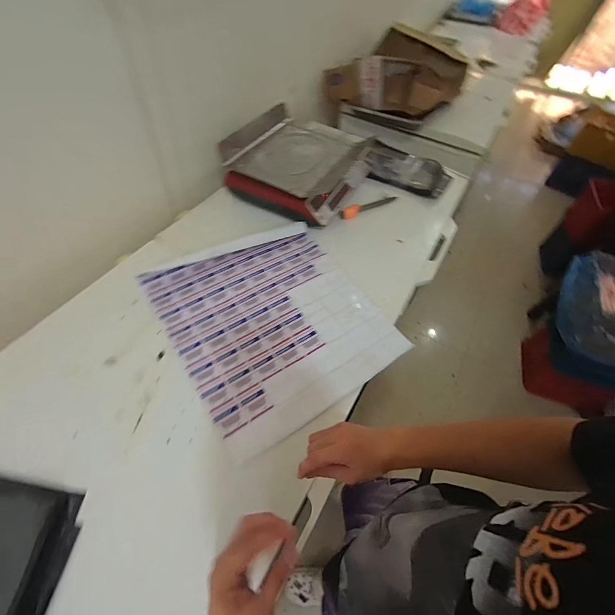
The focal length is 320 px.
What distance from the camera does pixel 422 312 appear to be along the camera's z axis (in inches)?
79.07

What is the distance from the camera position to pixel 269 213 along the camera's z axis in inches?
36.37

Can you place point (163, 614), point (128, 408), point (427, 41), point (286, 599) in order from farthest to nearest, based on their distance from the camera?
point (427, 41) > point (286, 599) > point (128, 408) > point (163, 614)

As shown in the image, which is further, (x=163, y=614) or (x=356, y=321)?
(x=356, y=321)

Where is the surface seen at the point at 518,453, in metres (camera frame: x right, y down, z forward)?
(0.262, 0.182, 0.401)

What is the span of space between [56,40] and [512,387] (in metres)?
1.953

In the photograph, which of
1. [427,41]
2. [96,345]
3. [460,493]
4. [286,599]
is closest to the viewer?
[460,493]

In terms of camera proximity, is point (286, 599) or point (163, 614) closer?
point (163, 614)

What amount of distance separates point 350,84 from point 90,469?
141.2cm

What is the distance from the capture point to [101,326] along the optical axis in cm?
67.7

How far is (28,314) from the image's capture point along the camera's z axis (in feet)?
2.443

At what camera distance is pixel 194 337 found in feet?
2.245

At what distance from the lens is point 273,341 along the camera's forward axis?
0.693 meters

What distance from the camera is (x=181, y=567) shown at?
0.482m

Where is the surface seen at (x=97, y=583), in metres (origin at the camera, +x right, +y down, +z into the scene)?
(-0.294, 0.387, 0.453)

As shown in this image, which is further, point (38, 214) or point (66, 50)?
point (38, 214)

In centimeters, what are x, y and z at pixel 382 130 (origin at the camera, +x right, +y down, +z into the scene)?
(32.6, -77.6, 141.1)

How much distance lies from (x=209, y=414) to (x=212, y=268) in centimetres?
35.8

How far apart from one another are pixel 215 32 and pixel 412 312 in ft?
5.268

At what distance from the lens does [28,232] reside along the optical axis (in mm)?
673

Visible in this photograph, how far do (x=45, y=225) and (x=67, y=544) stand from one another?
1.981 ft

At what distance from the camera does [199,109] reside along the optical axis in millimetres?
798

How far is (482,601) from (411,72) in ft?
4.980
